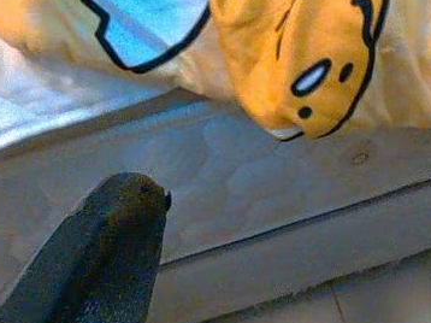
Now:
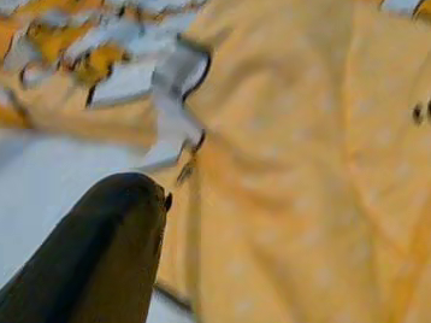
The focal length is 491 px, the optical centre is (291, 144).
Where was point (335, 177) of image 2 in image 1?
out of view
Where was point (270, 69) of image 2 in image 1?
out of view
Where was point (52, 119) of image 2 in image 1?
out of view
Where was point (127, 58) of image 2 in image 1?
out of view
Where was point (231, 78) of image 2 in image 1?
out of view
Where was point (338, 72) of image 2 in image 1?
out of view
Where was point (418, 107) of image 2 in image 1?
out of view
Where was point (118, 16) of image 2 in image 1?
out of view
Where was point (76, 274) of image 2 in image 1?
on the gripper
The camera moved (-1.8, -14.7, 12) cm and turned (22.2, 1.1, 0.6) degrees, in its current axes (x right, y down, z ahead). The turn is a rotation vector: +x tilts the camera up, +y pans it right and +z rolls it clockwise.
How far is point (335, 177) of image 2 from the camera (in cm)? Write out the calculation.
In image 1: out of view, so can't triangulate
Depth ≈ 30.4 cm
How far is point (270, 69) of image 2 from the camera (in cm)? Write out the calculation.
In image 1: out of view, so can't triangulate
Depth ≈ 34.5 cm
